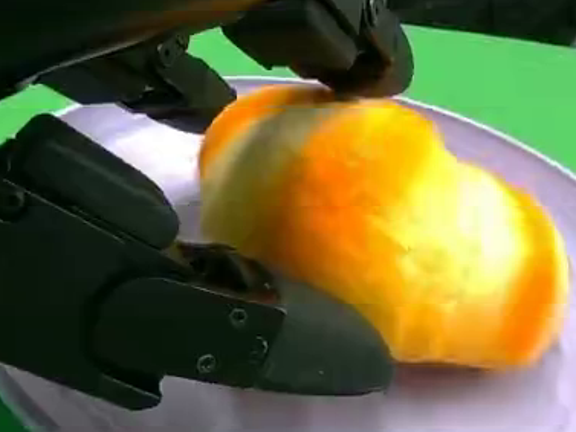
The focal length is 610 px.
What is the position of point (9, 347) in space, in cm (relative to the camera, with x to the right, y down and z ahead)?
(-3.8, 1.8, 8.4)

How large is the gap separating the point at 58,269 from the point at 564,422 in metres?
0.127

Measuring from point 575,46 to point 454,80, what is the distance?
2.137 feet

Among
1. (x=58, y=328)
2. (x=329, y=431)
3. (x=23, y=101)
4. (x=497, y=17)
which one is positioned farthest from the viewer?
(x=497, y=17)

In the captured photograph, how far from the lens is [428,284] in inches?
5.02

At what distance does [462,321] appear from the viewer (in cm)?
13.6

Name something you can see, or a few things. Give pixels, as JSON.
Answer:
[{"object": "bread", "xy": [393, 220]}]

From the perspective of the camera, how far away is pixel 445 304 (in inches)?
5.20

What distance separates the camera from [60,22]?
6.2cm

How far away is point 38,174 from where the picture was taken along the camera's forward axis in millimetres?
84

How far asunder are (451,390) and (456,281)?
0.037 m

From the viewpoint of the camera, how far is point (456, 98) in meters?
0.336

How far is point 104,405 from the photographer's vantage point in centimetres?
13.8

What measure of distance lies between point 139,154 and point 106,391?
5.31 inches

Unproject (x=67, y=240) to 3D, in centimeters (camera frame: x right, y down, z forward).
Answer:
(-3.0, 0.3, 8.4)

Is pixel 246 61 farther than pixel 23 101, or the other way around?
pixel 246 61

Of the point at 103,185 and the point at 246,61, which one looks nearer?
the point at 103,185

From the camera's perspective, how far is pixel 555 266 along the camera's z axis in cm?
15.0
